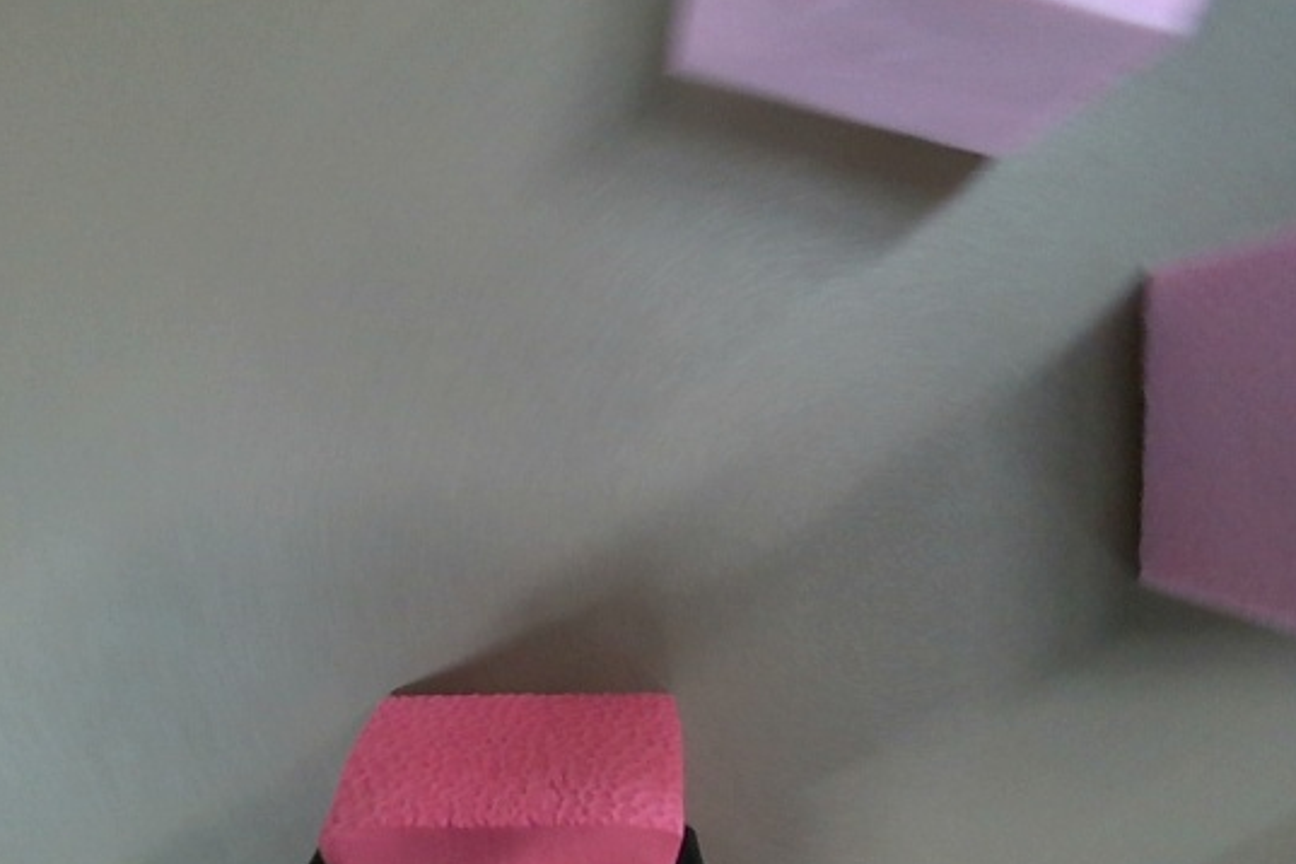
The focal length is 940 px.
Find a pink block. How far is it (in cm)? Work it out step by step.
Position in the image: (1244, 322)
Edges: (1239, 249), (1239, 614)
Size in pixels = 614 - 249 = 365 px
Real size ≈ 5.9 cm
Distance from the camera = focal length × real size / size in pixels = 940 × 5.9 / 365 = 15.2 cm
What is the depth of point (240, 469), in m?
0.190
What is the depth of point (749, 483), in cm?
18.4
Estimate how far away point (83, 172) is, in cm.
18.4
